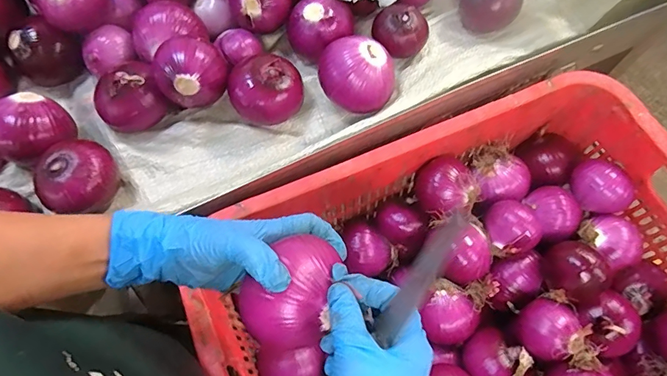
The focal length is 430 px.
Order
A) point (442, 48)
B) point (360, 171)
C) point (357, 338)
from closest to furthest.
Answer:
point (357, 338), point (360, 171), point (442, 48)

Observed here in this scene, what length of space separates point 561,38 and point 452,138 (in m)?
0.21

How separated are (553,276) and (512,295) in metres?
0.06

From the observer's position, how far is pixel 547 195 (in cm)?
57.2

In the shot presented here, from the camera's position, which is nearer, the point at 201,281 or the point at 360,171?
the point at 201,281

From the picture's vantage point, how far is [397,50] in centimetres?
56.1

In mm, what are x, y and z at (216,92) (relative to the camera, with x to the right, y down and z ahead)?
(-141, -116, 525)

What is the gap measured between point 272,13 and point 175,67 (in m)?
0.14

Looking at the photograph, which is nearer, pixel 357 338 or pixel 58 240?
pixel 357 338

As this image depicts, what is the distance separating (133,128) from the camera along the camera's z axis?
0.54 meters

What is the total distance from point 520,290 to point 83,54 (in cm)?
63.4

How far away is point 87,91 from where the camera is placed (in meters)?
0.58

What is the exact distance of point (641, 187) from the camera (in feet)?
1.87

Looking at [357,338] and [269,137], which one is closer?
[357,338]

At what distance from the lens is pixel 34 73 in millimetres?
575

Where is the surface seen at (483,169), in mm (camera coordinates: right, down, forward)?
(202, -25, 584)

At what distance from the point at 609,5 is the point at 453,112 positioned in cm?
24.2

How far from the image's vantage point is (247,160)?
1.782 ft

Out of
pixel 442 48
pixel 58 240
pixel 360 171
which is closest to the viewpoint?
pixel 58 240

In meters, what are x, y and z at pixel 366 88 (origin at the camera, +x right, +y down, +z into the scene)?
(0.038, -0.116, 0.508)

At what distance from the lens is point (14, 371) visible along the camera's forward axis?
0.21m

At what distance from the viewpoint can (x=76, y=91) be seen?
587mm

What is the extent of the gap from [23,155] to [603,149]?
742 mm
